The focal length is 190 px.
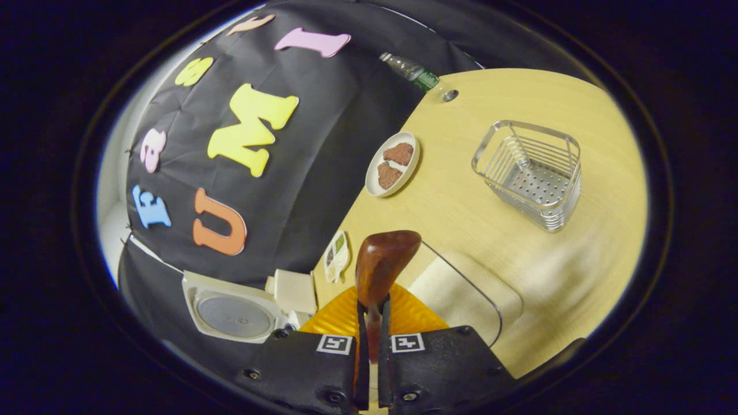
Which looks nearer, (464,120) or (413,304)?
(413,304)

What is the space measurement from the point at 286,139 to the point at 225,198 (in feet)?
1.229

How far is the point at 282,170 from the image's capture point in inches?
23.92

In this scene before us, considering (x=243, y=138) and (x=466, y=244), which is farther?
(x=243, y=138)

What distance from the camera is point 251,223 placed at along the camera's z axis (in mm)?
658

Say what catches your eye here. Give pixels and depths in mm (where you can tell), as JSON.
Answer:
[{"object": "wire chopstick holder", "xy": [533, 172]}, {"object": "bottle", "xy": [412, 70]}, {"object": "small dish", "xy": [336, 255], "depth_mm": 573}, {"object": "brown wooden spoon", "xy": [383, 265], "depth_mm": 88}]

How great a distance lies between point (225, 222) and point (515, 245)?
0.922 metres

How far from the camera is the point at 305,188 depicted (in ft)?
2.147

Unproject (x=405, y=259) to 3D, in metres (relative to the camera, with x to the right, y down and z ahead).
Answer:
(0.018, 0.028, 0.090)

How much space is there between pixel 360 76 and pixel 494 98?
19.02 inches

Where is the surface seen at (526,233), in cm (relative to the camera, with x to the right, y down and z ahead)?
(19.2, 3.0, 16.6)

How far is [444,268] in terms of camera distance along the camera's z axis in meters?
0.245

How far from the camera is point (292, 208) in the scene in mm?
675

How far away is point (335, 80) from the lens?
48.9 cm

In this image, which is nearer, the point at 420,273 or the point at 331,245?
the point at 420,273

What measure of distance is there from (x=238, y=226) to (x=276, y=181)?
0.964 feet

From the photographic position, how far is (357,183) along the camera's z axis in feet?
2.257

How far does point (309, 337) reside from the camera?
62mm
